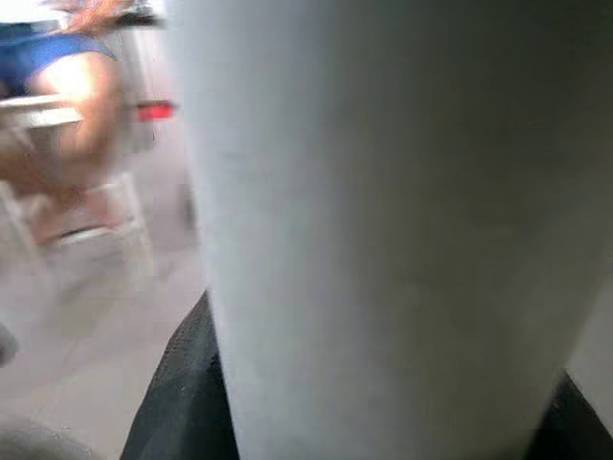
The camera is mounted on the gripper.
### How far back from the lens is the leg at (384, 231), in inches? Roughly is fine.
About 2 inches.

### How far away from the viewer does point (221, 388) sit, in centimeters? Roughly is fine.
It's roughly 6 centimeters from the lens.

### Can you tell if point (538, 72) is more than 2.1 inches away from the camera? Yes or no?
No

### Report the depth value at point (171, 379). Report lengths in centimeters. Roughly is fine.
The depth is 6 centimeters.

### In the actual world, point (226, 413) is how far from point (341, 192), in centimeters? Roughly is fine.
Estimated: 4 centimeters.

